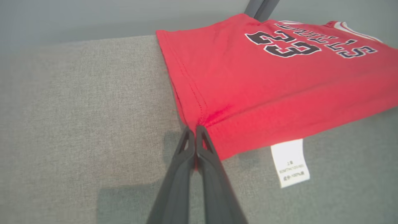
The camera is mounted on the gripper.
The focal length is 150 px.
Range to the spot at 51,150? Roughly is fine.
16cm

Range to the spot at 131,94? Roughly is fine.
19cm

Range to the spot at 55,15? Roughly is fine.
33cm

